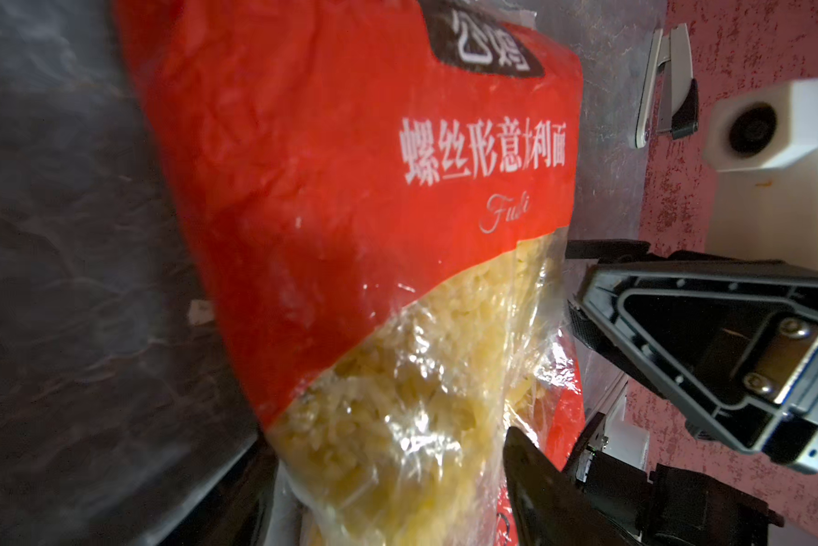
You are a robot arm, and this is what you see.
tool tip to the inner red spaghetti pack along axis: 0.009 m
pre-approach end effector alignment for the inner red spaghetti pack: 0.004 m to the left / 0.083 m up
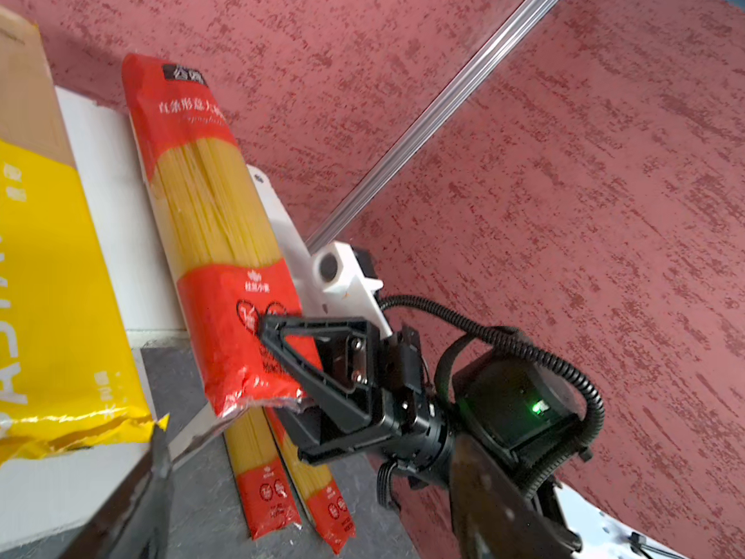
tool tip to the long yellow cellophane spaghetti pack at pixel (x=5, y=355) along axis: 0.053 m
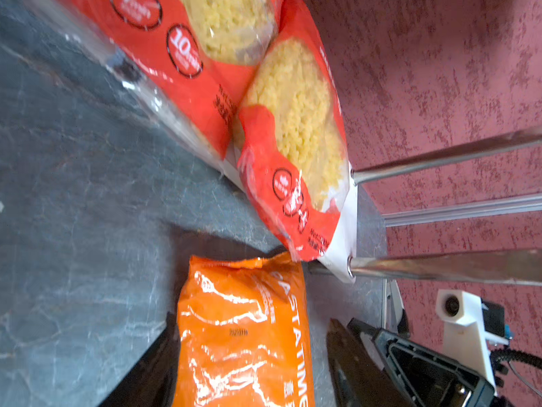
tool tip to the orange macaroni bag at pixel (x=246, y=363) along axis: 0.053 m
